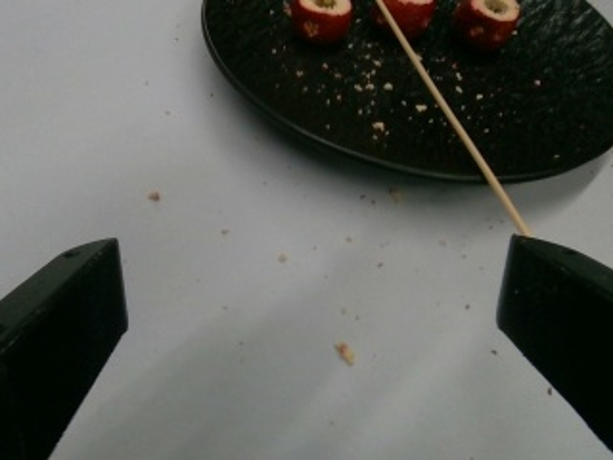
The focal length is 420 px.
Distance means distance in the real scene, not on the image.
**Tell me the distance between pixel (173, 183) and pixel (384, 29).**
14.0 centimeters

**Checking: how far is pixel (414, 236) from pixel (372, 129)?**
4.7 centimeters

**Which one is more in the foreground, pixel (543, 259) or pixel (384, 29)?**
Pixel (543, 259)

**Which is further off, pixel (25, 152) or pixel (269, 384)?**
Pixel (25, 152)

**How far from pixel (543, 259) is pixel (25, 152)?**
18.4 centimeters

**Tell me how far into the scene pixel (372, 129) sits, measured from the camera.**
17.5 centimeters

**what is distance of pixel (173, 183) to the camera**
16.4 centimeters

